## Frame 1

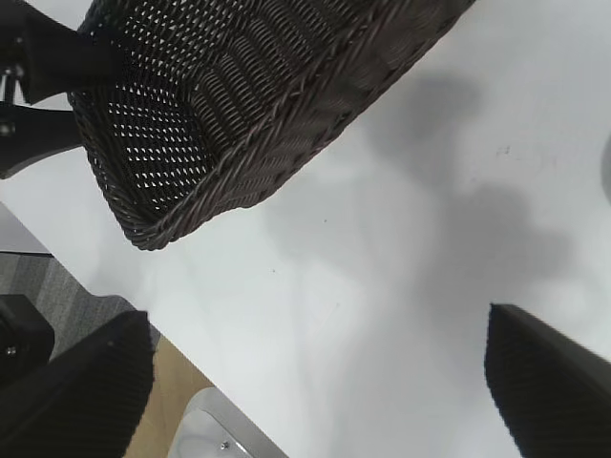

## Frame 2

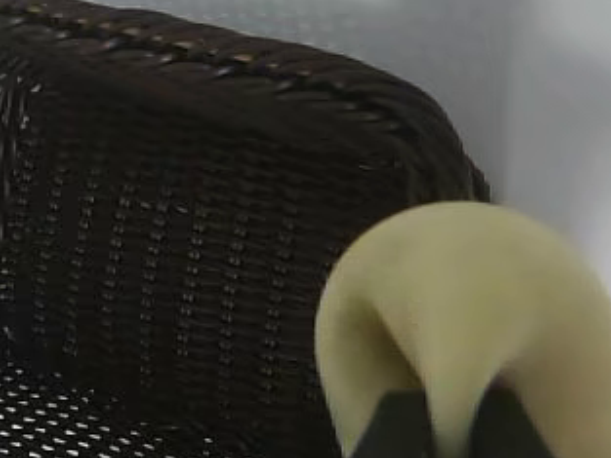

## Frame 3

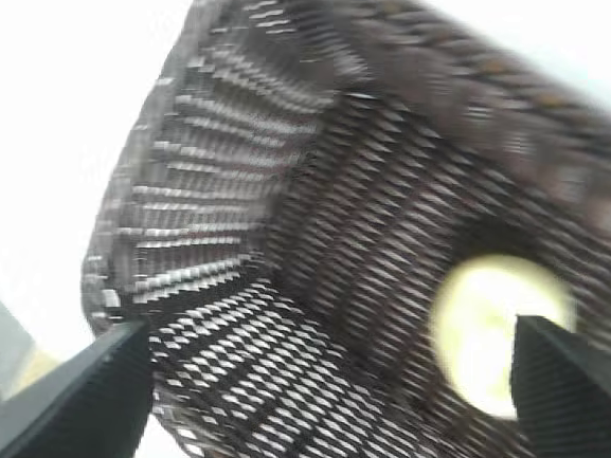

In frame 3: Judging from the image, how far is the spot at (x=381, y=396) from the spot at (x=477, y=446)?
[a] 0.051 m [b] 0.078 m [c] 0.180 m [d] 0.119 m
a
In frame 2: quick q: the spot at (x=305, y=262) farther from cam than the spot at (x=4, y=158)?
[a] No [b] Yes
a
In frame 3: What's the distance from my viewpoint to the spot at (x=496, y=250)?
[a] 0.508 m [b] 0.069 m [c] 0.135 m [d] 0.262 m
d
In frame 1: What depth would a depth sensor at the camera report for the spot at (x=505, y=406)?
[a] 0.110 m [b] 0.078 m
a
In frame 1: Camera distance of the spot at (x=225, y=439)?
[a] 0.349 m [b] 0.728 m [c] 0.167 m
a
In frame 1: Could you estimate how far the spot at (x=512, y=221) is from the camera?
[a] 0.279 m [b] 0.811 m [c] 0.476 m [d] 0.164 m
a
